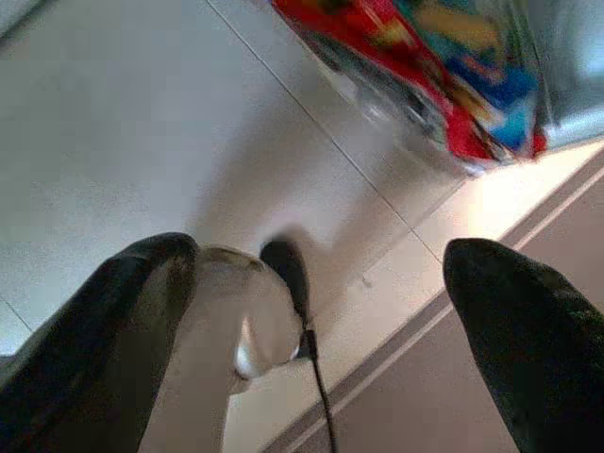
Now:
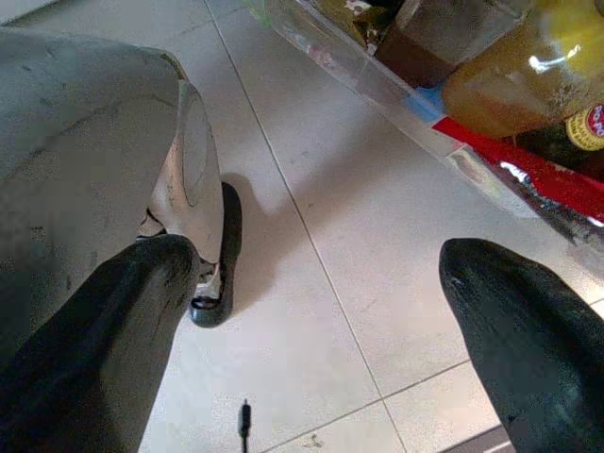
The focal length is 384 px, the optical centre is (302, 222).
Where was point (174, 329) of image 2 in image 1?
on the gripper
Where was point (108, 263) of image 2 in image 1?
on the gripper
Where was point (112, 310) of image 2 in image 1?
on the gripper
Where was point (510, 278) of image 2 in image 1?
on the gripper
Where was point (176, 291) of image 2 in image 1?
on the gripper
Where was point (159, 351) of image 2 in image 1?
on the gripper
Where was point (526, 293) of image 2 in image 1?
on the gripper
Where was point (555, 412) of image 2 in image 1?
on the gripper
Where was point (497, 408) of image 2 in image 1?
on the gripper
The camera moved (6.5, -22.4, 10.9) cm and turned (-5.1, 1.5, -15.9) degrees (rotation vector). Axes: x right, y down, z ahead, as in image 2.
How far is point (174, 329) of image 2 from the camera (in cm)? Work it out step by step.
Same point in image 1: it moves with the camera, so can't triangulate
Depth: about 9.2 cm
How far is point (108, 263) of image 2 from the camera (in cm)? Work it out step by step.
Same point in image 1: it moves with the camera, so can't triangulate
Depth: about 7.8 cm
